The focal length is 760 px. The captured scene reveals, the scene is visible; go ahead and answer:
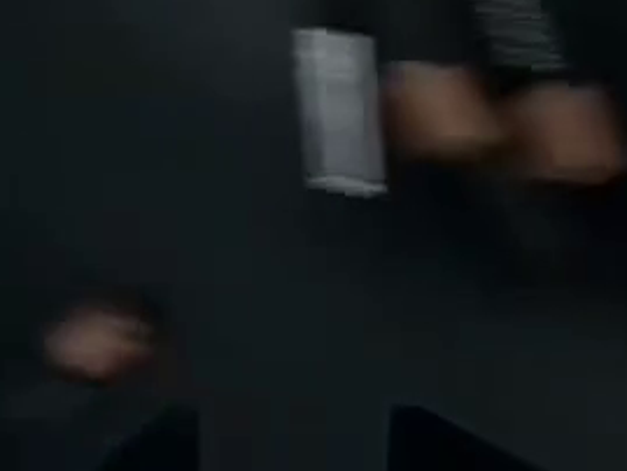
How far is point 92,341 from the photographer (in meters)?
0.18

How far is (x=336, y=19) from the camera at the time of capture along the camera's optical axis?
6.35 inches

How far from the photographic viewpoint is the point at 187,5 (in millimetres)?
170

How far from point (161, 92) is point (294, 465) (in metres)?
0.10

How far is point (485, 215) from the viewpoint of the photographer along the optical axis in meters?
0.16

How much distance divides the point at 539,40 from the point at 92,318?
12.0 centimetres

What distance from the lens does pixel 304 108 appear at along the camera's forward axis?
0.17 meters

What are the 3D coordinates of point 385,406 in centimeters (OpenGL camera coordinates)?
(1.6, -4.0, -17.5)

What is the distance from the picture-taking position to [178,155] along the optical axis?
0.18 meters

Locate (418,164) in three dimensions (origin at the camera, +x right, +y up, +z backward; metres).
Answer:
(0.021, 0.014, -0.162)

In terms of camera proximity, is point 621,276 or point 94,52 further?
point 94,52

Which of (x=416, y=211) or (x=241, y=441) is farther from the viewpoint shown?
(x=241, y=441)

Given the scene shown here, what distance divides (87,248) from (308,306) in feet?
0.20

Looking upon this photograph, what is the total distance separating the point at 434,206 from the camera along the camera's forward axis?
163 millimetres

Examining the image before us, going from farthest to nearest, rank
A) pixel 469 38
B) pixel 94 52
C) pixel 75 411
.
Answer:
pixel 75 411 → pixel 94 52 → pixel 469 38

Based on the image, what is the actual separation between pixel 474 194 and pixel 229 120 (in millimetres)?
56

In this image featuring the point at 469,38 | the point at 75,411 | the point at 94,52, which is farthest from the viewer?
the point at 75,411

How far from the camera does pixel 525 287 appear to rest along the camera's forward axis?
0.529 feet

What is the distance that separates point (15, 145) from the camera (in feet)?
0.62

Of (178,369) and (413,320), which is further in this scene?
(178,369)

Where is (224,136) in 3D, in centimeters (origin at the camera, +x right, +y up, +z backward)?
(-2.1, 2.2, -17.4)

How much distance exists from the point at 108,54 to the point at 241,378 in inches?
3.32

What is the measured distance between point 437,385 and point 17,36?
0.430ft
